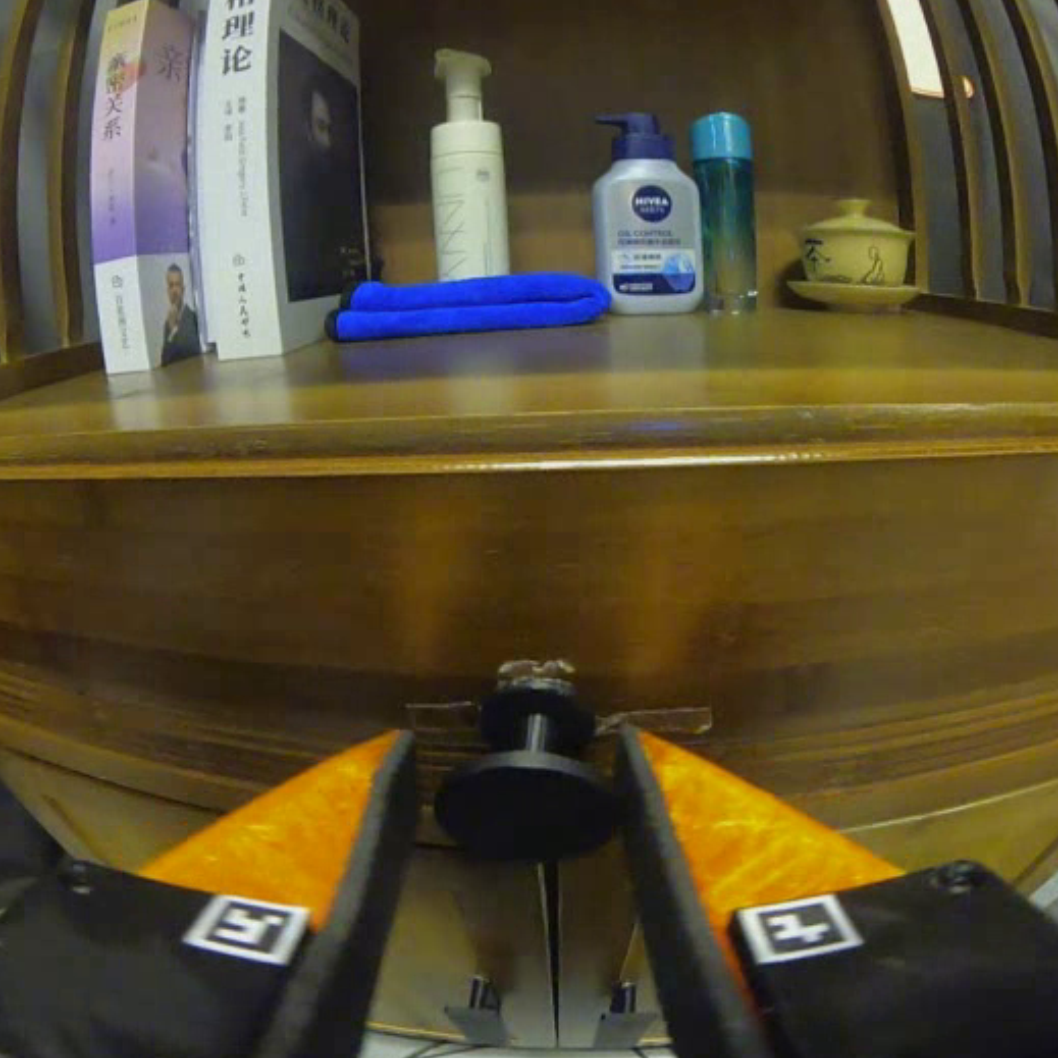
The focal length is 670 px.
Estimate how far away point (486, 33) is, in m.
0.389
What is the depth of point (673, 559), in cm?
14.0
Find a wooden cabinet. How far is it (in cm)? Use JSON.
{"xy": [555, 573], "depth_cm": 14.3}
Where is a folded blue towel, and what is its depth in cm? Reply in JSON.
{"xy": [469, 304], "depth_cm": 31.0}
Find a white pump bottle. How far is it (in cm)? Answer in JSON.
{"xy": [467, 176], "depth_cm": 33.8}
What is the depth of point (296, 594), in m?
0.150
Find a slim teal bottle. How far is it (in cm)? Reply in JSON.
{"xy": [724, 213], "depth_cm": 34.7}
